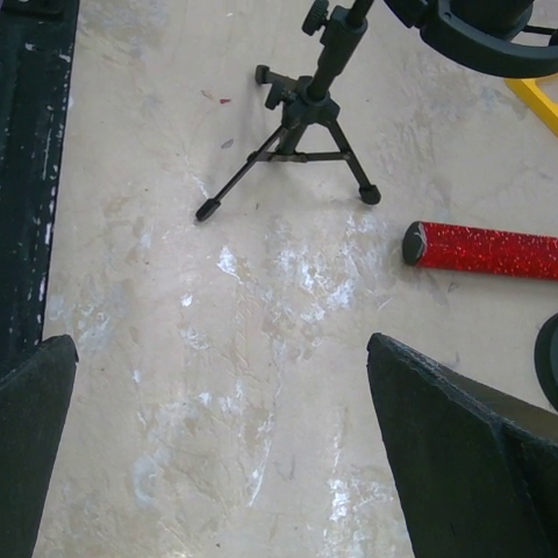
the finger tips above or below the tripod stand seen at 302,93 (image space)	below
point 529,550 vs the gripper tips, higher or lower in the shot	lower
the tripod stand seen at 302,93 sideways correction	59 millimeters to the right
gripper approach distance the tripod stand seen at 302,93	267 millimeters
